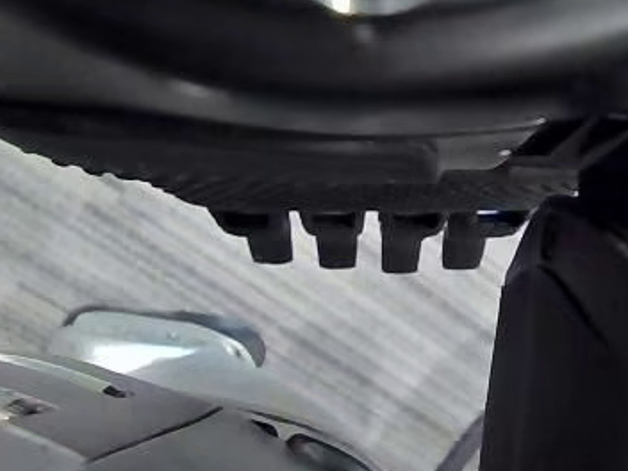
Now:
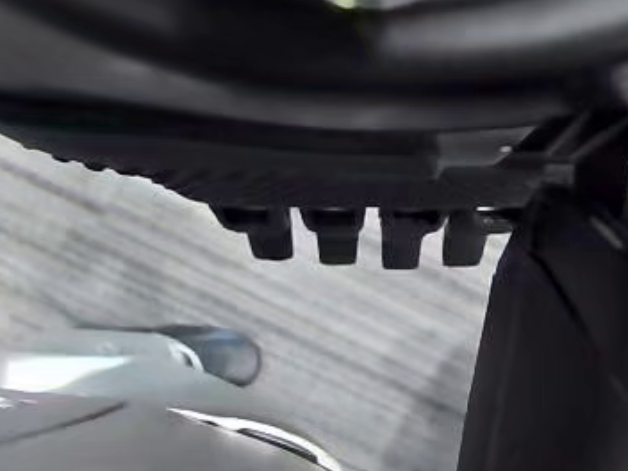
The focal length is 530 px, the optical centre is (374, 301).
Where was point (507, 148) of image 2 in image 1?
on the gripper
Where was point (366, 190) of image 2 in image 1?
on the gripper
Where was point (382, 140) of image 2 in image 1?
on the gripper
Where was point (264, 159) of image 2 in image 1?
on the gripper
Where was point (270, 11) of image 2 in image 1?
on the gripper
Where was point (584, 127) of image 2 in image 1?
on the gripper
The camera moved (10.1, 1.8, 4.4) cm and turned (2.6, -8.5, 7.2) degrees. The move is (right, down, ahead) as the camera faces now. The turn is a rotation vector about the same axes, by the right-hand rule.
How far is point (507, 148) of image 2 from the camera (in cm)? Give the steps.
Match in image 1: it moves with the camera, so can't triangulate
Depth by eye ≈ 6.0 cm
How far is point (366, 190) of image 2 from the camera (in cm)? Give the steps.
Match in image 1: it moves with the camera, so can't triangulate
Depth by eye ≈ 7.8 cm
